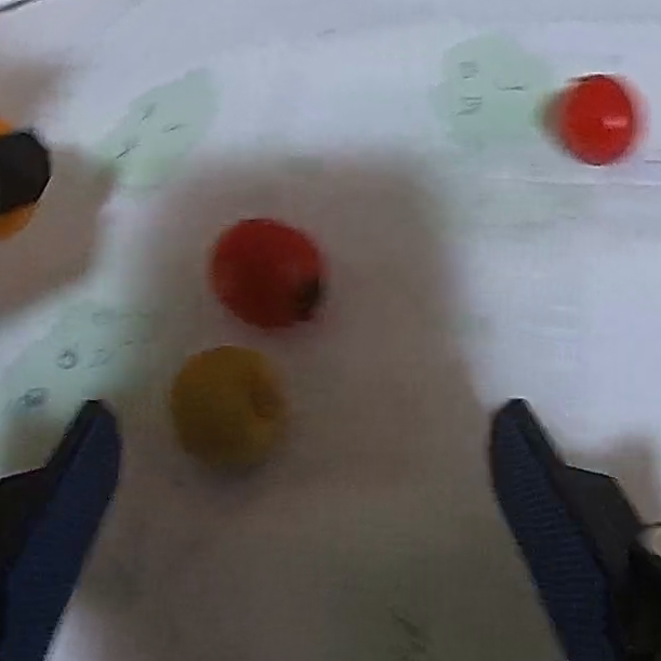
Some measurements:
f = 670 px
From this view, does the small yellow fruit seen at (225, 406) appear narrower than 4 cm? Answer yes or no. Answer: Yes
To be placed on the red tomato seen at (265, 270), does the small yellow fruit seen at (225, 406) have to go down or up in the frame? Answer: up
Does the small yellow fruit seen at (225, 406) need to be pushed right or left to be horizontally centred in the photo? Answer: right
